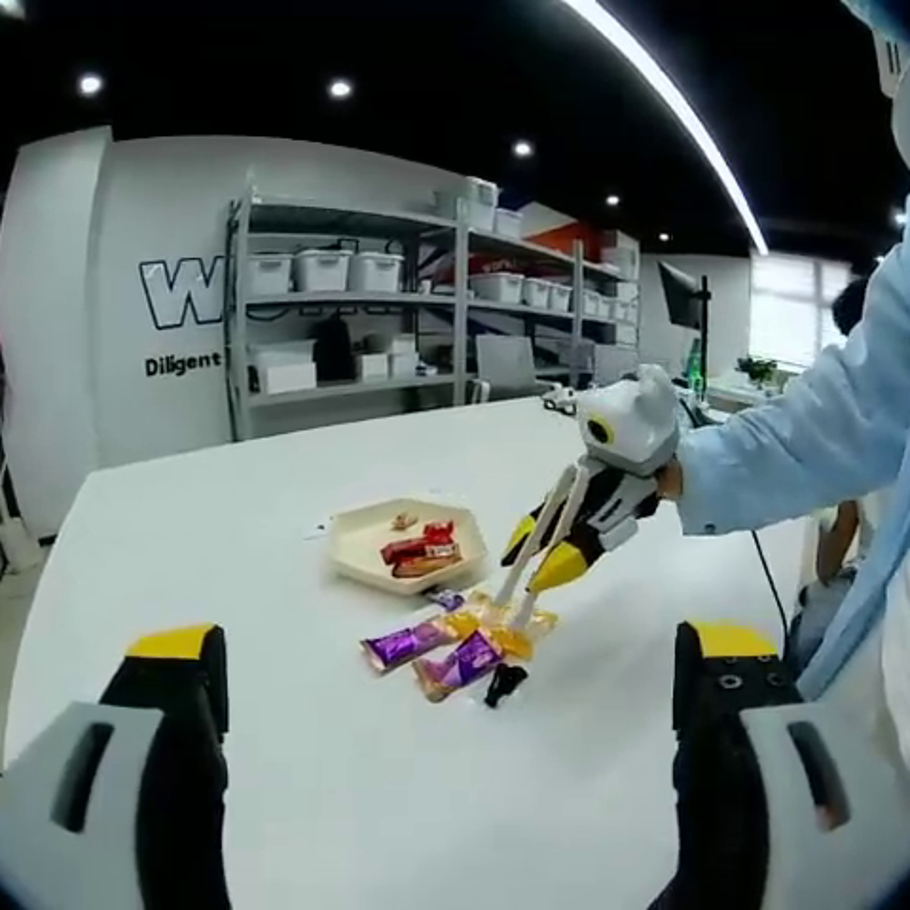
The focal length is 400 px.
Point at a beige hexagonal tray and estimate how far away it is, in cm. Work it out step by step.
Position in the image: (361, 531)
Opposite edges: (330, 546), (484, 546)
Apparent span = 484 - 330 = 154 px
Physical span ≈ 20.3 cm
Distance from the camera = focal length · physical span / apparent span = 400 · 20.3 / 154 = 52.7 cm
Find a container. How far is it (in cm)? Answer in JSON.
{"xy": [323, 270], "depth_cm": 201.9}
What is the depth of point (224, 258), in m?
2.120
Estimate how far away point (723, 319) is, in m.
4.741
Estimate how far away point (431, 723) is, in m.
0.269
